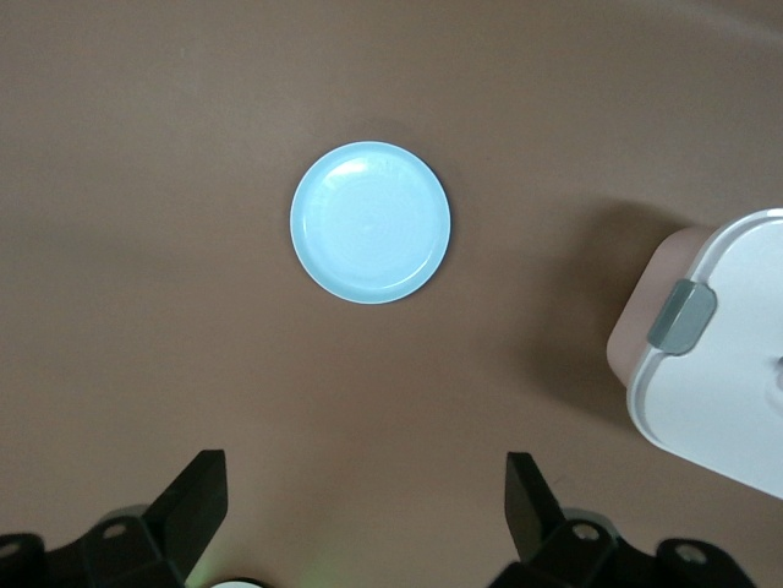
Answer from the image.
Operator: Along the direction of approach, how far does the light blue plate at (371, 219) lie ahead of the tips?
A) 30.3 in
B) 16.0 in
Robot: B)
